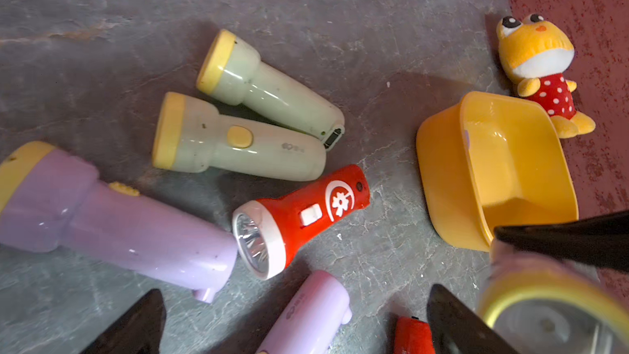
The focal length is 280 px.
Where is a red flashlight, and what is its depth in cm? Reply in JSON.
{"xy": [275, 225], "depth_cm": 17.1}
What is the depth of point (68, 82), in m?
0.174
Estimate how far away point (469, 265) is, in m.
0.331
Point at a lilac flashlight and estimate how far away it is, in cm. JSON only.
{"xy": [43, 204], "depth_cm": 12.3}
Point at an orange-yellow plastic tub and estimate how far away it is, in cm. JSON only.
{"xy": [494, 172], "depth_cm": 40.2}
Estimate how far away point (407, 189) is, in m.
0.306
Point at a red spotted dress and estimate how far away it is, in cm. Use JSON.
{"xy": [554, 97], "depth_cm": 44.6}
